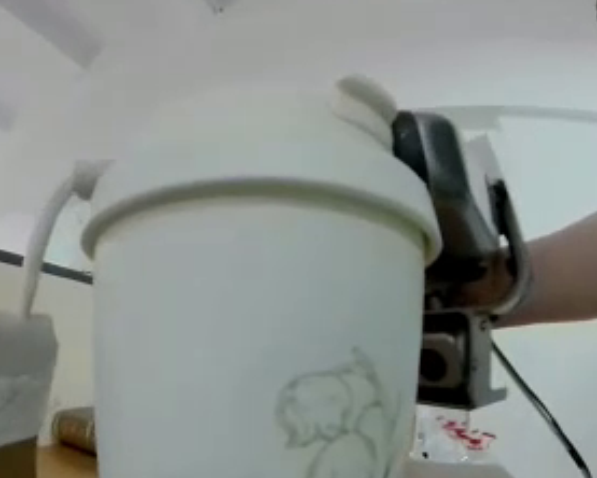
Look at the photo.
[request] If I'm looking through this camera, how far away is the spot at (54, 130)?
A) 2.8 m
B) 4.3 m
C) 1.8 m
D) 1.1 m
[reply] A
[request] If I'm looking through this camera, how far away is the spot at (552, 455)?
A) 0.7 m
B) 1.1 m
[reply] B
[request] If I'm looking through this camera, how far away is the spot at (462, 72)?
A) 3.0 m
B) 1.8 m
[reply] B
